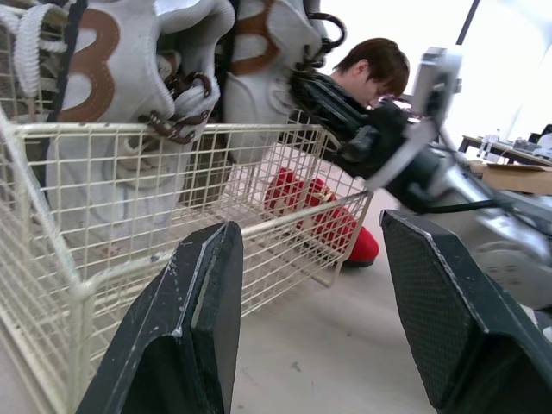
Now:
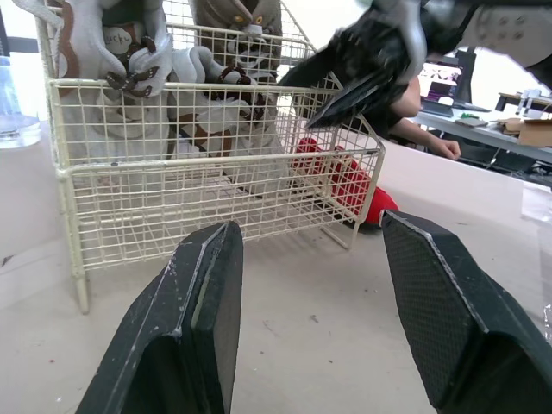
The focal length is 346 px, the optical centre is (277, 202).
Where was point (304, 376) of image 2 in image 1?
out of view
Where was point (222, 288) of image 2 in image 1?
on the gripper
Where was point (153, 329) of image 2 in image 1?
on the gripper
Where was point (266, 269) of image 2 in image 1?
[246, 307]
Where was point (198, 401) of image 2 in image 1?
on the gripper
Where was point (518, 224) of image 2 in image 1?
hidden
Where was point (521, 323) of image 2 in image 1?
on the gripper
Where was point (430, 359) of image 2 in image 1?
on the gripper
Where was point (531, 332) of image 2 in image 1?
on the gripper
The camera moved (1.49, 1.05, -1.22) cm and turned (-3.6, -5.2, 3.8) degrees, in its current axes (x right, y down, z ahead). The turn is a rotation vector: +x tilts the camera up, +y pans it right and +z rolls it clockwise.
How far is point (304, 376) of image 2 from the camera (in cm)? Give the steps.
In image 1: out of view, so can't triangulate
Estimated depth: about 20.7 cm
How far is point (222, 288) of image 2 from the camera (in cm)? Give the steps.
In image 1: it moves with the camera, so can't triangulate
Estimated depth: about 6.5 cm
